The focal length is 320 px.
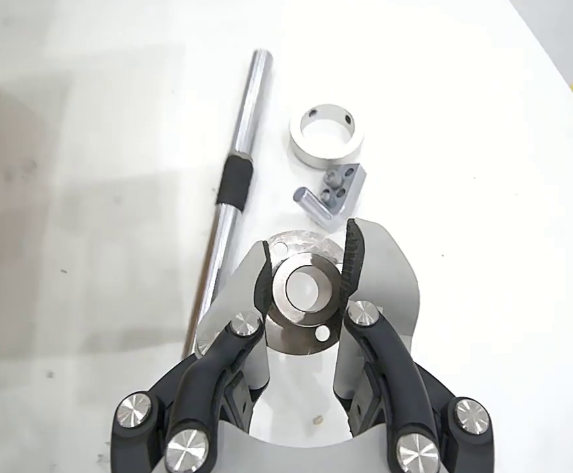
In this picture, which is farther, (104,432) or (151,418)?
(104,432)

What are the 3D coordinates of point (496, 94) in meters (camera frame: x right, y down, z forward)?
(0.158, -0.109, 0.222)

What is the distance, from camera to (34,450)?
0.552ft

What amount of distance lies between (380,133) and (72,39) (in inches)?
10.07

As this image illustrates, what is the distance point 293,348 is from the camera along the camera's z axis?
116 mm

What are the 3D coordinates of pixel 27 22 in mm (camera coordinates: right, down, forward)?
(-220, -181, 267)

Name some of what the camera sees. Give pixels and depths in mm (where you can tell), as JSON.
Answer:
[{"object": "round metal flange", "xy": [297, 328], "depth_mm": 115}, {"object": "metal ring", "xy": [327, 135]}, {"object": "small grey bracket", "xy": [337, 188], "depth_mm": 189}, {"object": "steel rod", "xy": [239, 163], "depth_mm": 197}]

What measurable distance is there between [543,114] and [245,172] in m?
0.228

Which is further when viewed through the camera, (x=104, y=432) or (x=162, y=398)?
(x=104, y=432)

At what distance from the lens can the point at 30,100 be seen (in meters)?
0.241

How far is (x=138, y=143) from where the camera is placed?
225 millimetres

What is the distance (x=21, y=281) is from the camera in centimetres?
19.9

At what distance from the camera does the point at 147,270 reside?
0.646 ft

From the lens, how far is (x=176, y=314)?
0.187 meters

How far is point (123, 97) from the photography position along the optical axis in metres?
0.237

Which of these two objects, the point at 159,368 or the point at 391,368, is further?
the point at 159,368

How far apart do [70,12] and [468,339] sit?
39.2cm

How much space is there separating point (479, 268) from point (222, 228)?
15.8 cm
